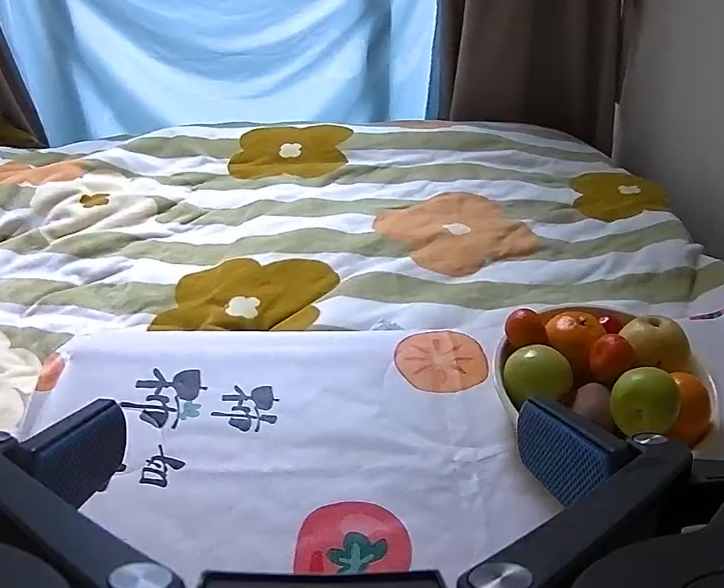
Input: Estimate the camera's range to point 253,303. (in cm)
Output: That's 90.7 cm.
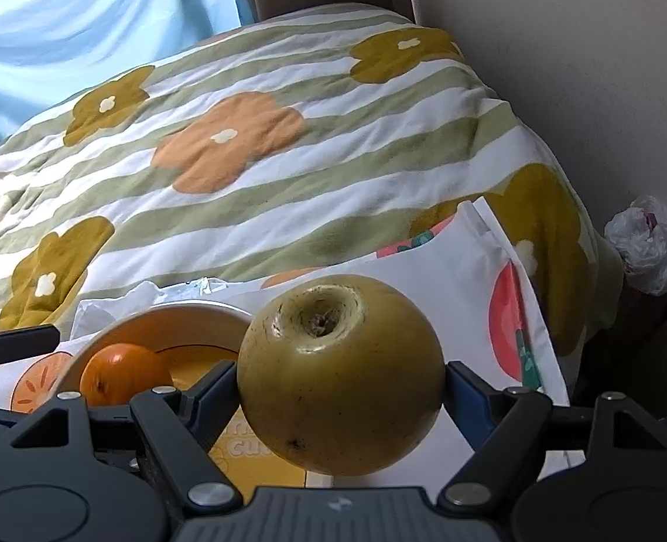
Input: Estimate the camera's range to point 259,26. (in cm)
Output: That's 100.4 cm.
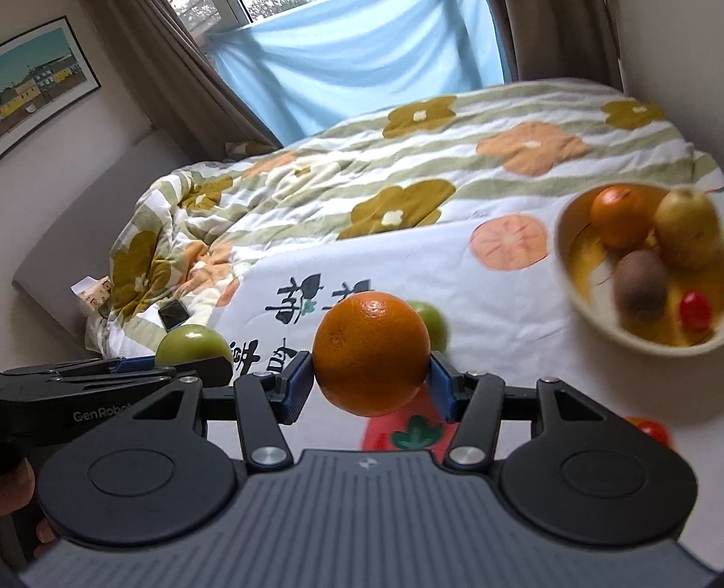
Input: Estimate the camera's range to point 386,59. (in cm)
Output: That's 129.8 cm.
